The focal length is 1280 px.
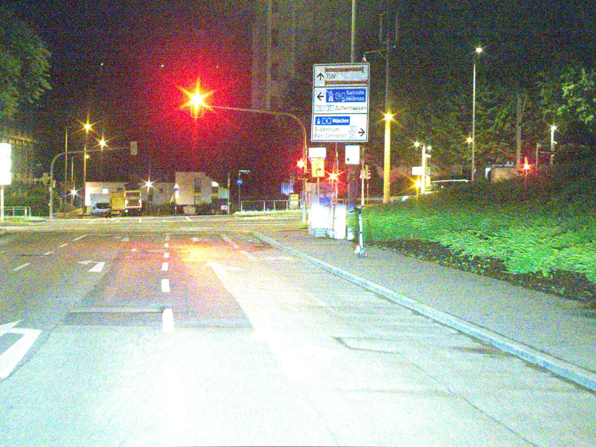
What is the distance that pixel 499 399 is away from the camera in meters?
10.1

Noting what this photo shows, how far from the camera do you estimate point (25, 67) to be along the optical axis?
38.8 m

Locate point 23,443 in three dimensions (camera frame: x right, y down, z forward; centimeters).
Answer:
(-168, 134, 779)

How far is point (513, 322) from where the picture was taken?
15734 millimetres

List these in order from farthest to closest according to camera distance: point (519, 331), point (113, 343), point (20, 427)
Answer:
point (519, 331), point (113, 343), point (20, 427)

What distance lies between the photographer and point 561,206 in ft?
98.4

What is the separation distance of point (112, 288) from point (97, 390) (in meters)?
10.3

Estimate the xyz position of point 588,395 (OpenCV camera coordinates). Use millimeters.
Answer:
(2387, 1400, 10546)

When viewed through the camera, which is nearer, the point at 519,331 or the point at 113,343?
the point at 113,343

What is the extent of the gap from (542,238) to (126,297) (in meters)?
8.59

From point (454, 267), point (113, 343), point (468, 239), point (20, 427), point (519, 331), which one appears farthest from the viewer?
point (468, 239)

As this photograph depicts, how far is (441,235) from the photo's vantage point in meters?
33.0

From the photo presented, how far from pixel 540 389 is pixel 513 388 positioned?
234 mm

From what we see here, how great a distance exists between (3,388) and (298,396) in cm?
228

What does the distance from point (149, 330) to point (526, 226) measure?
515 inches

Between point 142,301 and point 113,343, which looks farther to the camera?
point 142,301

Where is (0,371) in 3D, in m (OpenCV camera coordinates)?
(-2.50, 1.24, 10.70)

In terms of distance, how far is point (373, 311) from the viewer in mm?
17487

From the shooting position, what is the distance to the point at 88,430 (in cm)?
814

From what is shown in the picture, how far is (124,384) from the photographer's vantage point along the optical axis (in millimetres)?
10195

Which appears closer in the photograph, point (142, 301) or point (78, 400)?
point (78, 400)

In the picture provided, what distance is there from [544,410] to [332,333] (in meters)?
4.98

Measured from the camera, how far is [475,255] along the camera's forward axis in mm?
27635
